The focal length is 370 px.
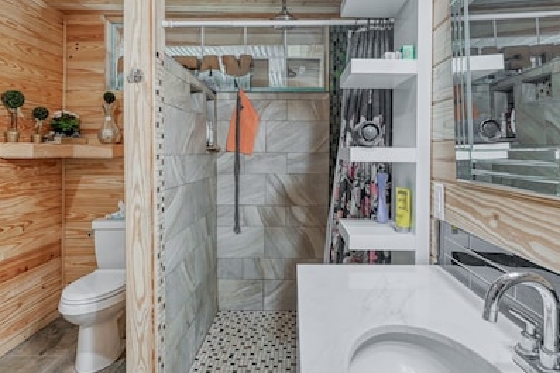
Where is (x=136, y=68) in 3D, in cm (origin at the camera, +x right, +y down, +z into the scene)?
(-62, -52, 161)

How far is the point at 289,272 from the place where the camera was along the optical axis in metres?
2.88

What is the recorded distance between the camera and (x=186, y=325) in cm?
215

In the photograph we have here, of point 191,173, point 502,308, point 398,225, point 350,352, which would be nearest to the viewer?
point 350,352

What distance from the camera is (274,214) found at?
2.86 metres

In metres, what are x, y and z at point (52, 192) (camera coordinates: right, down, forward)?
(-1.66, 0.02, 2.83)

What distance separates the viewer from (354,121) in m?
1.81

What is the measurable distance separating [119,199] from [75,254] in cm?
53

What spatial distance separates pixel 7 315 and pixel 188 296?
1214mm

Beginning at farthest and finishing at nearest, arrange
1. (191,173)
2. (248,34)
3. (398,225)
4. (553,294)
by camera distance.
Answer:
(248,34)
(191,173)
(398,225)
(553,294)

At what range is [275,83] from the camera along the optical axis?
2788 millimetres

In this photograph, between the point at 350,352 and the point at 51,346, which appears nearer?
the point at 350,352

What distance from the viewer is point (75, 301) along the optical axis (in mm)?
2134

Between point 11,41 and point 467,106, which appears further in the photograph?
point 11,41

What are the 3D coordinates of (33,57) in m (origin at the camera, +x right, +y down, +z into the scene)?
(-1.71, -0.91, 2.58)

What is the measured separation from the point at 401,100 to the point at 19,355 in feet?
8.76

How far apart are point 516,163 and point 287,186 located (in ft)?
6.60

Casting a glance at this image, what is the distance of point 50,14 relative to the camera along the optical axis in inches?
107

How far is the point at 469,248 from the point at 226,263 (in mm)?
2029

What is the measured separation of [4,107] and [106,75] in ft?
2.43

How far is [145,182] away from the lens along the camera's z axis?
1.66 m

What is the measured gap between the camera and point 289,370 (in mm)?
2121
